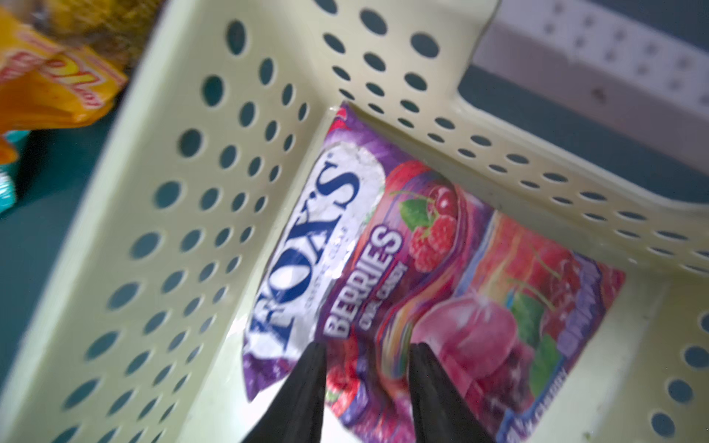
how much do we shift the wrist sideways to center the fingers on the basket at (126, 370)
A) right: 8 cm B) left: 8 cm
B) left: 8 cm
